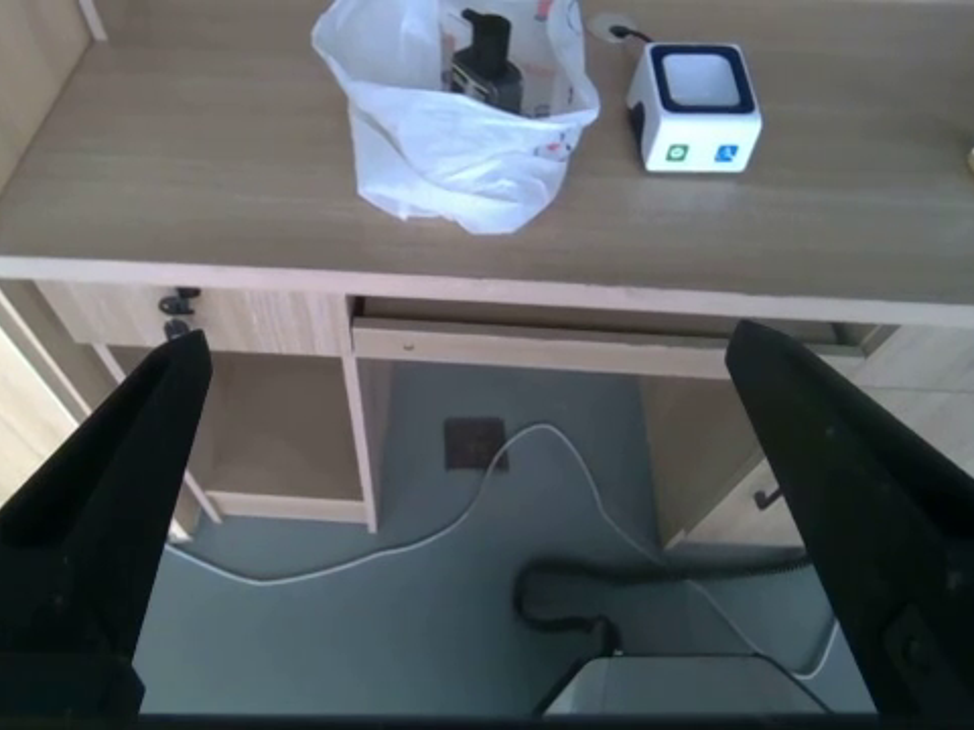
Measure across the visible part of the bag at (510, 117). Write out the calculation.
Actual size ≈ 20.6 cm
Edges: (350, 117), (597, 117)
Size in pixels = 597 − 350 = 247 px
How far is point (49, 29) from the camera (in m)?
0.654
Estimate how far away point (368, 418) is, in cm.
88.2
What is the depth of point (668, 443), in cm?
111.2
